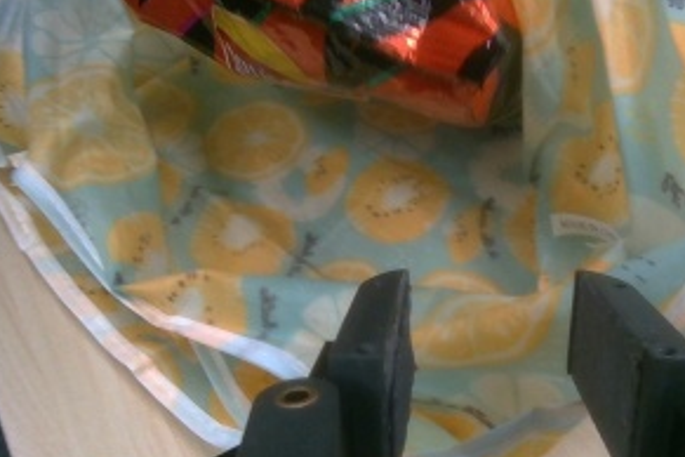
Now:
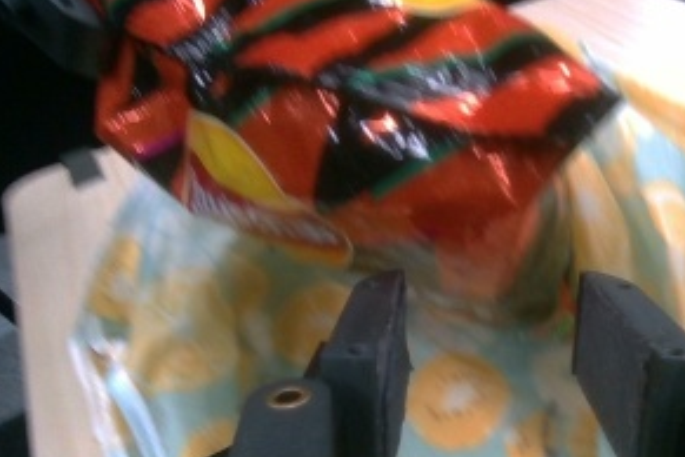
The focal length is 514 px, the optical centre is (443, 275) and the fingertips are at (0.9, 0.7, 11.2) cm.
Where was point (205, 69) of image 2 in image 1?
out of view
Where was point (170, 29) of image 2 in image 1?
out of view
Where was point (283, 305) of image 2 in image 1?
[213, 124]
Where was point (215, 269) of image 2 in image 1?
[115, 65]
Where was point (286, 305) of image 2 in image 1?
[215, 124]
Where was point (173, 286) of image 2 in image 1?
[67, 82]
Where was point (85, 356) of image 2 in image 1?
out of view
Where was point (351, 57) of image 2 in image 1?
out of view
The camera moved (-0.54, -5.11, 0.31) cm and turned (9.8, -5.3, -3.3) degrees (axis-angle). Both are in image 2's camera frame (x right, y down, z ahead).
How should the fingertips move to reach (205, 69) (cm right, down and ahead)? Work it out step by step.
In image 1: out of view, so can't triangulate
Estimated depth ≈ 10.3 cm
Right of the camera = (x − centre x) × depth / focal length = (205 − 443) × 10.3 / 514 = -4.8 cm
Down from the camera = (y − centre y) × depth / focal length = (69 − 275) × 10.3 / 514 = -4.1 cm
From the fingertips = (right, down, depth) − fingertips = (-4.8, -4.1, 10.3) − (0.9, 0.7, 11.2) = (-5.7, -4.8, -0.9) cm
If I closed now, would that point be between the fingertips? no
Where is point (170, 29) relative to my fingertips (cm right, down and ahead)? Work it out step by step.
In image 1: out of view, so can't triangulate
Estimated depth ≈ 10.8 cm
Right of the camera = (x − centre x) × depth / focal length = (170 − 443) × 10.8 / 514 = -5.7 cm
Down from the camera = (y − centre y) × depth / focal length = (29 − 275) × 10.8 / 514 = -5.2 cm
From the fingertips = (right, down, depth) − fingertips = (-5.7, -5.2, 10.8) − (0.9, 0.7, 11.2) = (-6.6, -5.9, -0.4) cm
If I closed now, would that point be between the fingertips? no
